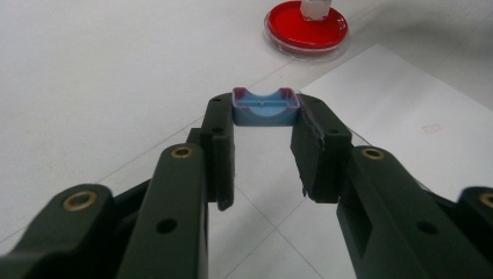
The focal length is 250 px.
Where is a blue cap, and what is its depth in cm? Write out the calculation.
Pixel: (265, 108)
Opposite edges: (234, 106), (299, 106)
Size in pixels = 299 - 234 = 65 px
True size: about 2.8 cm
Depth = focal length * true size / size in pixels = 250 * 2.8 / 65 = 10.8 cm
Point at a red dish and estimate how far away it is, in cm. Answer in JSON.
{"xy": [307, 29], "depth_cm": 23.0}
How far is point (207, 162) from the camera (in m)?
0.083
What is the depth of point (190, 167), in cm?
7.1
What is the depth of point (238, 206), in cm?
14.6
